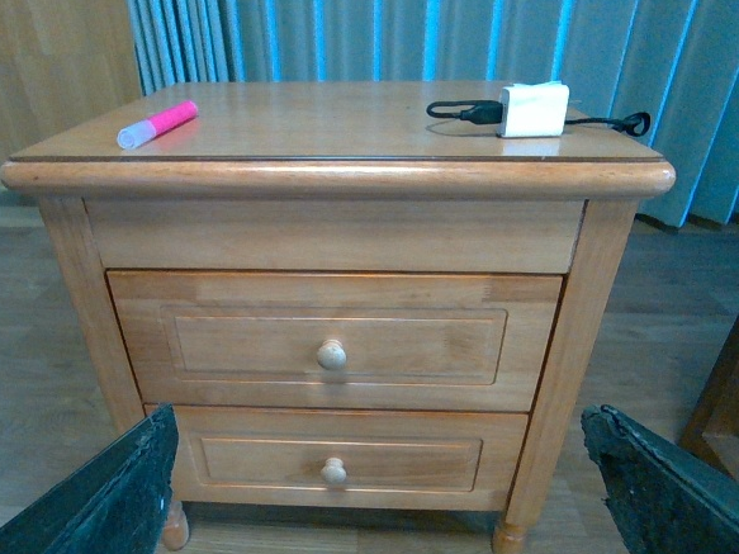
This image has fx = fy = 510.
- Which way should the gripper move sideways to bump into the white charger at pixel (x=533, y=109), left or right, from the camera's view?
= right
- Which of the white charger at pixel (x=533, y=109) or the round pale knob at pixel (x=331, y=356) would a right-to-left scan of the image pass over first?
= the white charger
- If the picture loses rows of pixels from its bottom, does the white charger at pixel (x=533, y=109) outlast the round pale knob at pixel (x=331, y=356)?
= yes
